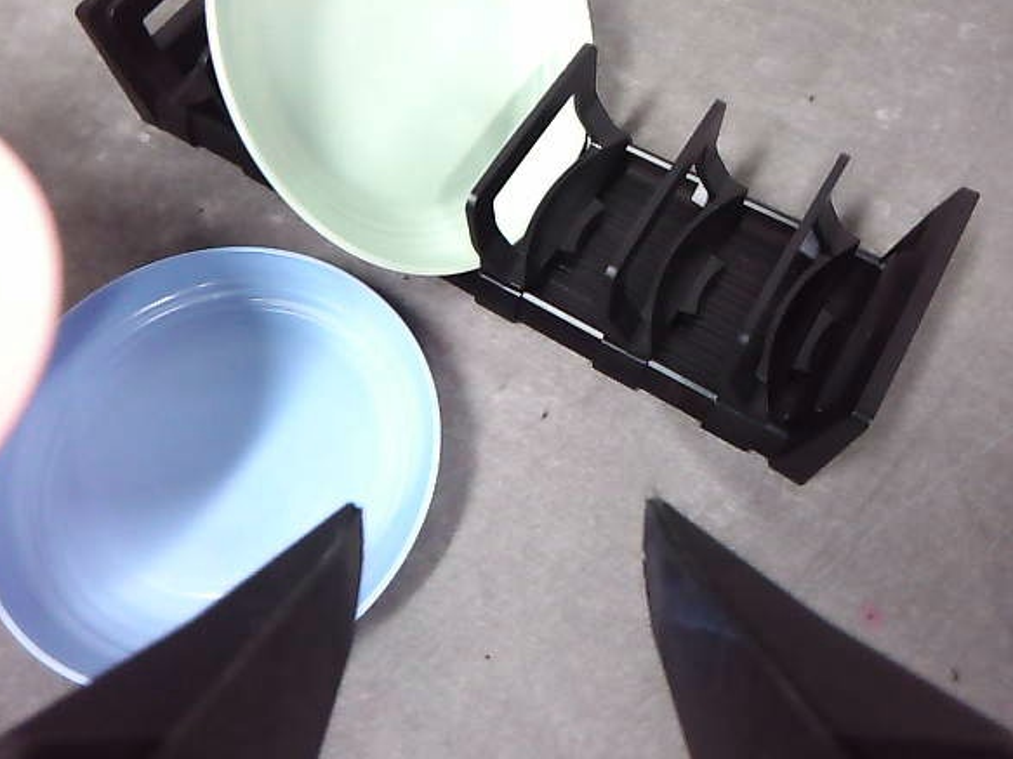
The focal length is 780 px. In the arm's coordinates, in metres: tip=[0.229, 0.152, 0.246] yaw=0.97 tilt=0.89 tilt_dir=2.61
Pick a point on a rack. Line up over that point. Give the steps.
Rack: pixel (730, 308)
Where the gripper would land: (542, 686)
Gap right in the picture ≈ 0.096 m
Gap up in the picture ≈ 0.166 m
Picture right, in the arm's axes = (cos(yaw), sin(yaw)) = (cos(0.97), sin(0.97)) = (0.565, 0.825)
Picture up, in the arm's axes = (-sin(yaw), cos(yaw)) = (-0.825, 0.565)
Move = gap right × picture right + gap up × picture up = 0.096 × (0.565, 0.825) + 0.166 × (-0.825, 0.565) = (-0.083, 0.173) m
Goal = tip + move = (0.229, 0.152) + (-0.083, 0.173) = (0.146, 0.325) m
Length of the move = √((-0.083)² + 0.173²) = 0.192 m
Lined up already (within 0.02 m)? 0.192 ≥ 0.02, so no
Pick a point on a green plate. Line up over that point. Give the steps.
Green plate: pixel (381, 80)
Where the gripper would land: (542, 686)
Gap right in the picture ≈ -0.065 m
Gap up in the picture ≈ 0.245 m
Picture right, in the arm's axes = (cos(yaw), sin(yaw)) = (cos(0.97), sin(0.97)) = (0.565, 0.825)
Picture up, in the arm's axes = (-sin(yaw), cos(yaw)) = (-0.825, 0.565)
Move = gap right × picture right + gap up × picture up = -0.065 × (0.565, 0.825) + 0.245 × (-0.825, 0.565) = (-0.239, 0.085) m
Goal = tip + move = (0.229, 0.152) + (-0.239, 0.085) = (-0.010, 0.237) m
Length of the move = √((-0.239)² + 0.085²) = 0.254 m
Lined up already (within 0.02 m)? 0.254 ≥ 0.02, so no
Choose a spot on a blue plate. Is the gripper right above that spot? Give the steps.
Blue plate: pixel (192, 448)
Where the gripper would land: (542, 686)
Gap right in the picture ≈ -0.157 m
Gap up in the picture ≈ 0.098 m
Picture right, in the arm's axes = (cos(yaw), sin(yaw)) = (cos(0.97), sin(0.97)) = (0.565, 0.825)
Picture up, in the arm's axes = (-sin(yaw), cos(yaw)) = (-0.825, 0.565)
Move = gap right × picture right + gap up × picture up = -0.157 × (0.565, 0.825) + 0.098 × (-0.825, 0.565) = (-0.170, -0.074) m
Goal = tip + move = (0.229, 0.152) + (-0.170, -0.074) = (0.059, 0.078) m
Length of the move = √((-0.170)² + (-0.074)²) = 0.185 m
Lined up (within 0.02 m)? 0.185 ≥ 0.02, so no
